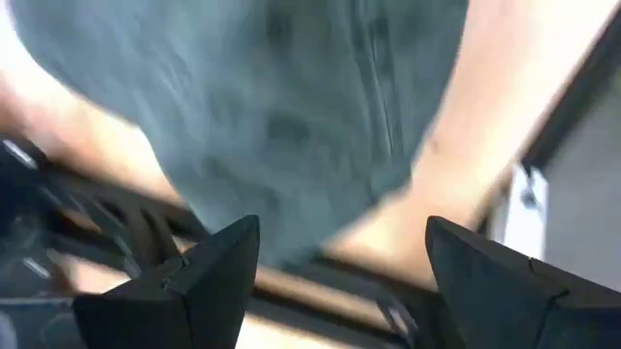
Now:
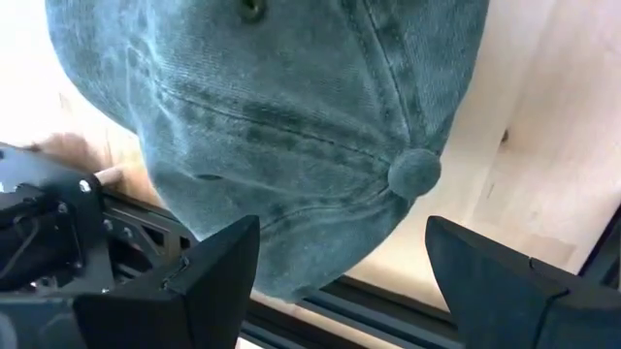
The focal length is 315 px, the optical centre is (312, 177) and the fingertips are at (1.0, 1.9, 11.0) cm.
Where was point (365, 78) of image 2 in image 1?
[360, 94]
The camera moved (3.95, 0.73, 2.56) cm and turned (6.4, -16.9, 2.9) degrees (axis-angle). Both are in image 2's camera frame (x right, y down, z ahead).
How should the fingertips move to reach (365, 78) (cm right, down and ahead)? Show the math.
In image 1: (360, 94)
Lens distortion: small
Corrected for the turn = (360, 94) rotated by (-6.4, 16.9, -2.9) degrees = (456, 120)
Disparity in x = 456 − 365 = 91 px
Pixels from centre = 456 − 312 = 144 px
Depth = (focal length × move right − pixels from centre × move ahead) ÷ disparity = (315 × 3.95 − 144 × 2.56) ÷ 91 = (1244.25 − 368.64) ÷ 91 = 875.61 ÷ 91 = 9.6 cm
Right of the camera = (x − centre x) × depth ÷ focal length = (365 − 312) × 9.6 ÷ 315 = 1.6 cm
Down from the camera = (y − centre y) × depth ÷ focal length = (78 − 177) × 9.6 ÷ 315 = -3.0 cm
From the fingertips = (right, down, depth) − fingertips = (1.6, -3.0, 9.6) − (1.0, 1.9, 11.0) = (0.6, -4.9, -1.4) cm
Between the fingers? no
